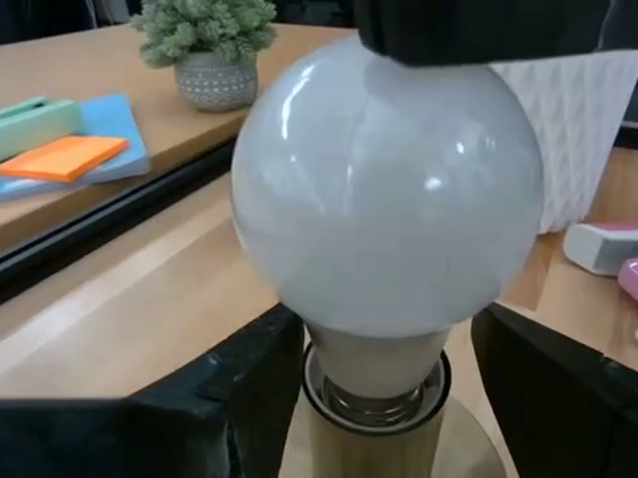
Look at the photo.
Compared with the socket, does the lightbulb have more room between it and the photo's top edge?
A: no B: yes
A
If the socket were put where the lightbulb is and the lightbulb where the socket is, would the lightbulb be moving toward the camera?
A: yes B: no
B
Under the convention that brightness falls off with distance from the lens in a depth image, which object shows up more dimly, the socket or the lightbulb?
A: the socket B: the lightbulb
A
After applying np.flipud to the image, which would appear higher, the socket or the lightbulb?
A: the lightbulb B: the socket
B
